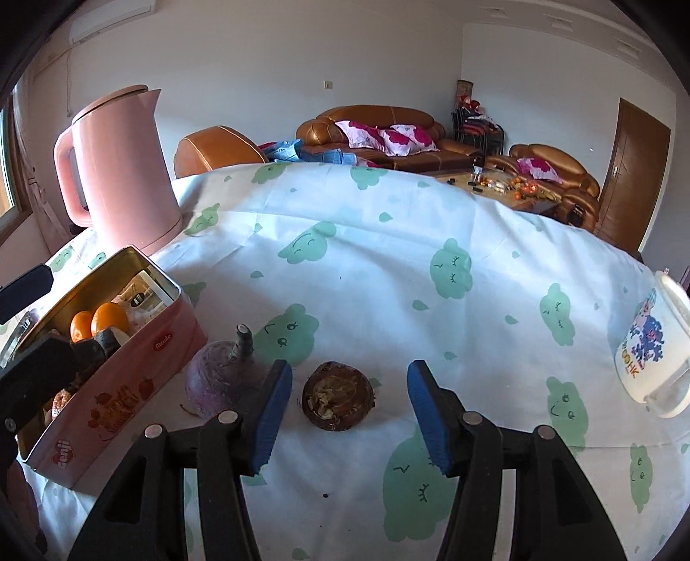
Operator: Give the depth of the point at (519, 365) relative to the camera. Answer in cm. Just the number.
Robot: 16.3
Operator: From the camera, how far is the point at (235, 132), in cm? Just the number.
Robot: 109.1
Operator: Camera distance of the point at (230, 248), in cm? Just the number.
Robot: 27.4
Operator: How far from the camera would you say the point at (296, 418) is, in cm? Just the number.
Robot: 14.0
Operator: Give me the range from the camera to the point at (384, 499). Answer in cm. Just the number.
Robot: 10.5
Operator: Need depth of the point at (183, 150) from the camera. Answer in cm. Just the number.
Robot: 109.0
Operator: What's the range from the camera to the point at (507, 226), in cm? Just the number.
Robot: 23.3
